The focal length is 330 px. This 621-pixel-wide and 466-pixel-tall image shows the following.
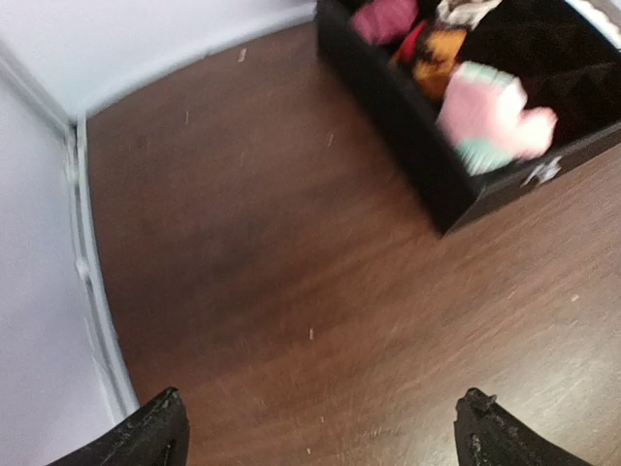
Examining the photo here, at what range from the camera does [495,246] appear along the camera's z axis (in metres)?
0.24

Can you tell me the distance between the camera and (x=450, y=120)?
0.20 meters

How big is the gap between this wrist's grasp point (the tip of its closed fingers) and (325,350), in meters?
0.13

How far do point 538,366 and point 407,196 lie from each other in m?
0.18

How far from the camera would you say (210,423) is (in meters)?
0.20

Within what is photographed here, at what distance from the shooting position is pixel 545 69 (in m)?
0.25

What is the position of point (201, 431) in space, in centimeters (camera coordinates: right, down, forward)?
(-8.7, 13.8, 20.2)

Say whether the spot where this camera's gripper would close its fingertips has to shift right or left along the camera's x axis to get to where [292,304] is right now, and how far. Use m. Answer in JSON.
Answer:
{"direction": "left", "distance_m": 0.020}

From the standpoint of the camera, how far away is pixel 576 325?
8.48 inches

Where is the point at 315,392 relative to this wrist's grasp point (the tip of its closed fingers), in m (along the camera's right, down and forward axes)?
(-0.004, 0.051, 0.118)

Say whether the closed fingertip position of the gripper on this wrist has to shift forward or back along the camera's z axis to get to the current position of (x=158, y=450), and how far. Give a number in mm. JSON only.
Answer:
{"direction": "back", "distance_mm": 19}

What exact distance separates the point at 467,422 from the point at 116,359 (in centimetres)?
25.6

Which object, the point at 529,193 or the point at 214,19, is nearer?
the point at 529,193

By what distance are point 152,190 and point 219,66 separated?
0.16 meters

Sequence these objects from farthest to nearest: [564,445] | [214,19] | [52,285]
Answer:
[214,19]
[52,285]
[564,445]

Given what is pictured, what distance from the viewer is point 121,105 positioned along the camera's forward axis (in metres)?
0.31

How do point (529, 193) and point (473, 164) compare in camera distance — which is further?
point (529, 193)

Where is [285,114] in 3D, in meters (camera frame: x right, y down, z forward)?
(-0.031, -0.120, 0.287)

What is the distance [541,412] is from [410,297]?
15.0cm

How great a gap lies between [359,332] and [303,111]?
201 mm

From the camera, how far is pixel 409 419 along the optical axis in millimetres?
202

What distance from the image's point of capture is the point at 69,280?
24.8 centimetres

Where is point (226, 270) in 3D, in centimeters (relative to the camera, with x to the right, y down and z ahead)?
(-7.0, 2.1, 24.1)

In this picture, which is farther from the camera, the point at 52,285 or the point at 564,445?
the point at 52,285

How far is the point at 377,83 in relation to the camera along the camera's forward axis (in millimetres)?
230

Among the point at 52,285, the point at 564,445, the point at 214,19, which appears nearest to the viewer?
the point at 564,445

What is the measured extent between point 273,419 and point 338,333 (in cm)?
7.8
